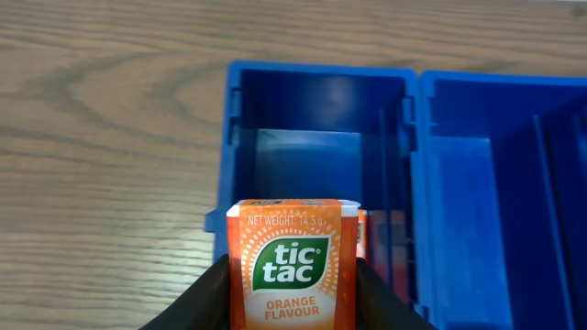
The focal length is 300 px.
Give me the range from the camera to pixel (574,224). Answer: 0.163 meters
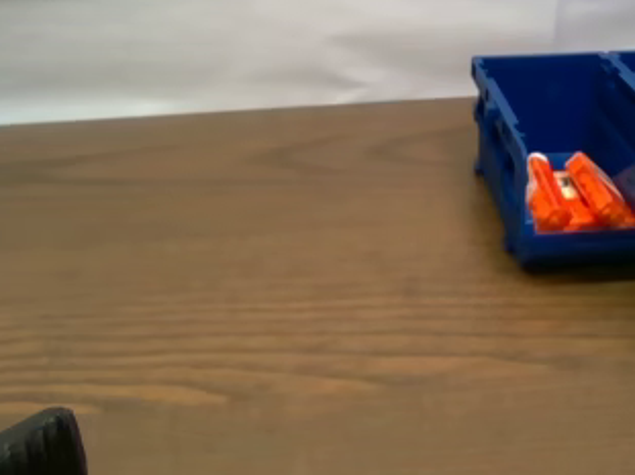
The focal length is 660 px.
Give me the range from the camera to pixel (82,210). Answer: 0.489 meters
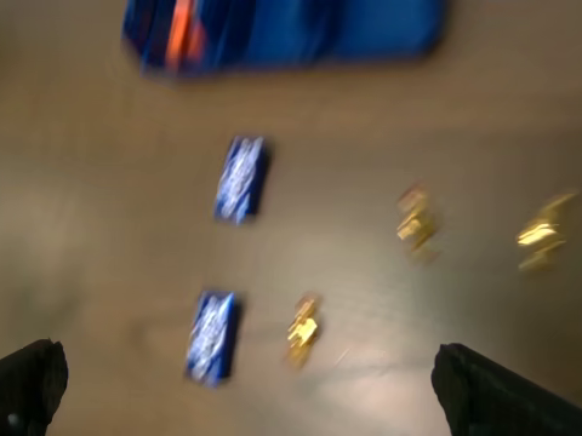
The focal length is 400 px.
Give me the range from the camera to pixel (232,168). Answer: 0.368 meters
